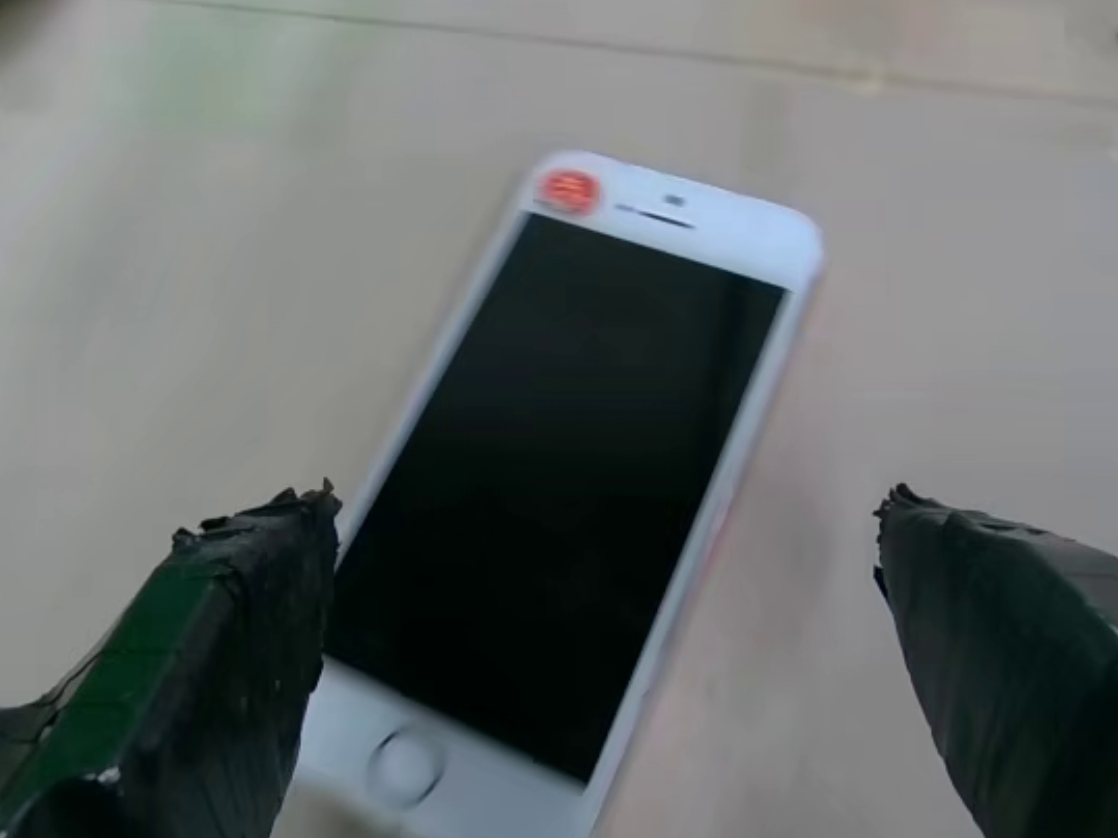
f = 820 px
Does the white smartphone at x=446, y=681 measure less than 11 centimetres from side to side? yes
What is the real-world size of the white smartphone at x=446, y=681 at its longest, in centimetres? around 12.6 centimetres
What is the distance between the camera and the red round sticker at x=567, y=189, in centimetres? around 16.1 centimetres
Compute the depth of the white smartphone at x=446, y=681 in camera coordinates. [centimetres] around 12.6 centimetres
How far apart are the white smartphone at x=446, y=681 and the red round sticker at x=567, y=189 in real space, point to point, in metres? around 0.097 metres
